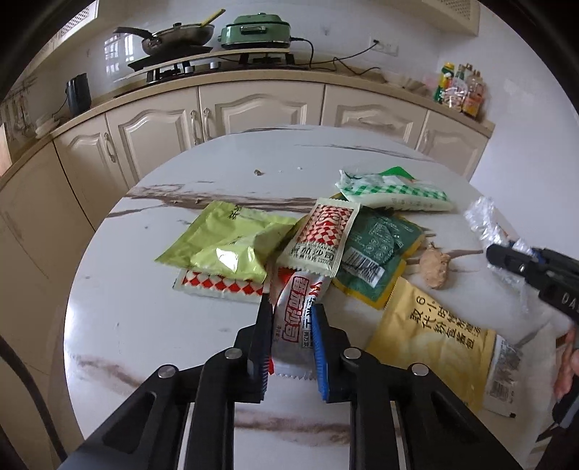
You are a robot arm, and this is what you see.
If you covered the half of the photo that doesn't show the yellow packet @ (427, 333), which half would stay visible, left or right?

right

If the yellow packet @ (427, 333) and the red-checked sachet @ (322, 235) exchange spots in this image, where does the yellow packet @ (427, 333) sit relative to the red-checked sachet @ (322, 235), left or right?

left

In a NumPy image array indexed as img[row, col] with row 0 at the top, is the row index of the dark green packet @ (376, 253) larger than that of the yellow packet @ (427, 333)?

no

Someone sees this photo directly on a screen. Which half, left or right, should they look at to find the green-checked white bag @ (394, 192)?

right

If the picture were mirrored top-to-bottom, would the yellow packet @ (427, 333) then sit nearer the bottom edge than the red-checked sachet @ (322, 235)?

no

